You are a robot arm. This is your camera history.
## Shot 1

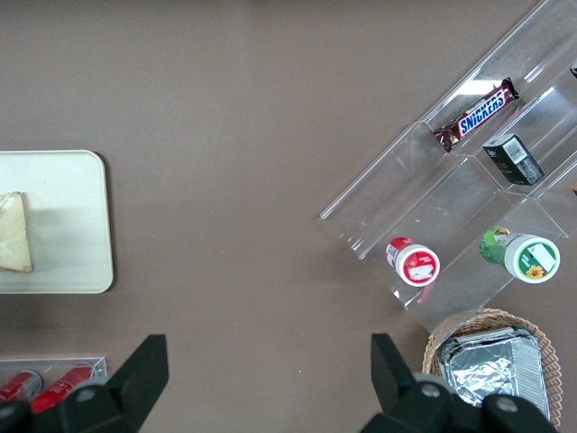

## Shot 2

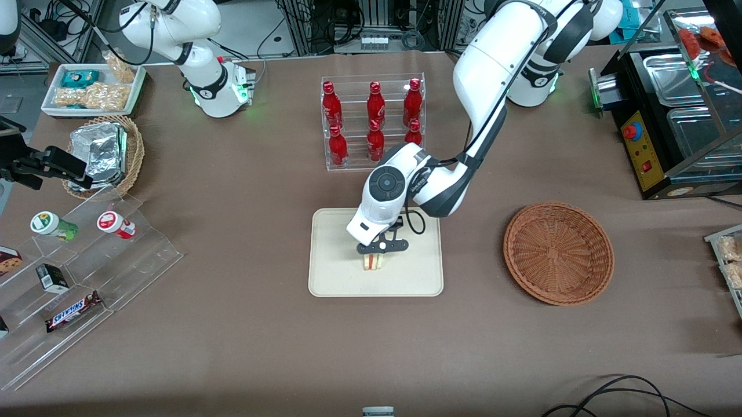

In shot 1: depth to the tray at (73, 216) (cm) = 62.2
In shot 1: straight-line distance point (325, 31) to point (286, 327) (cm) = 50.1
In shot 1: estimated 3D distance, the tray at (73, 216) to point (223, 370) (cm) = 37.7
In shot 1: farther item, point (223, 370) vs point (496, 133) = point (223, 370)
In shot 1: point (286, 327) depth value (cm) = 63.6
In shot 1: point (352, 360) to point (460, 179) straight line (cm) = 36.5
